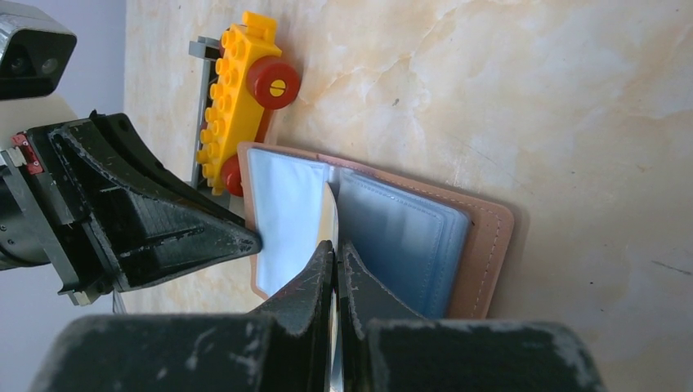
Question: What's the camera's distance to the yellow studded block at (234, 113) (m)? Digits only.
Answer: 0.203

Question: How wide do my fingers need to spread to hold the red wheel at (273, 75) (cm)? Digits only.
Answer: 2.8

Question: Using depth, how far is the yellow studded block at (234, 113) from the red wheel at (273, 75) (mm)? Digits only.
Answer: 35

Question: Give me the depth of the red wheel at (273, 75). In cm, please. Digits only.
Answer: 18.7

